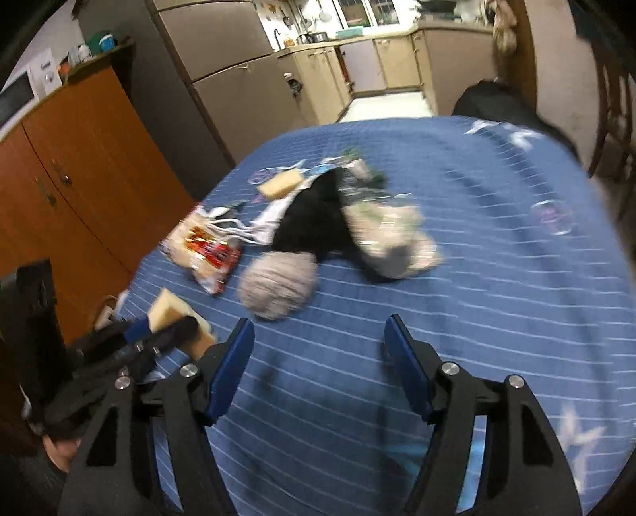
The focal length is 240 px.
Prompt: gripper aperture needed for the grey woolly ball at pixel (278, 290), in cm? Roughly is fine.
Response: 5 cm.

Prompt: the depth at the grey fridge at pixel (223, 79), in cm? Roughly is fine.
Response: 65 cm.

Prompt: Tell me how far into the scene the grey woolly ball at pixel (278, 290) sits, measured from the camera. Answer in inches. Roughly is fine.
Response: 6 in.

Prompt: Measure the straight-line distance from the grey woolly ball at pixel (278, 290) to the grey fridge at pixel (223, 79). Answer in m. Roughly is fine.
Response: 0.92 m.

